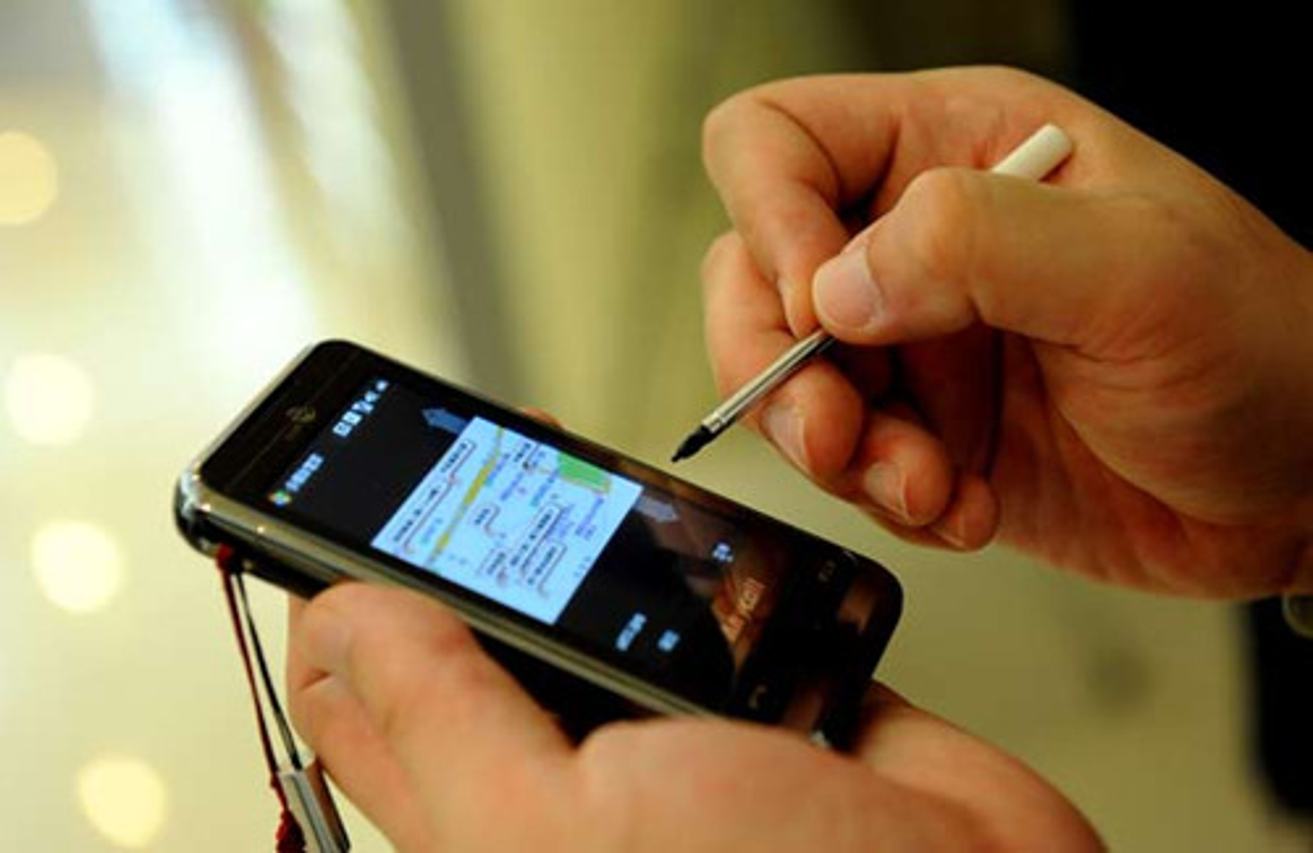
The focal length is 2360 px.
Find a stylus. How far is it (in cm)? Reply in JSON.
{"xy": [812, 345], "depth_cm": 38.8}
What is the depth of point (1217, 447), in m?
0.397
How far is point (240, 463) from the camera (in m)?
0.354
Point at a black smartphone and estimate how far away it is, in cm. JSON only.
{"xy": [544, 547], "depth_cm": 36.0}
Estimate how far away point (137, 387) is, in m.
0.471
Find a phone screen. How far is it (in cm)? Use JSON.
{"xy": [542, 534], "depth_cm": 36.2}
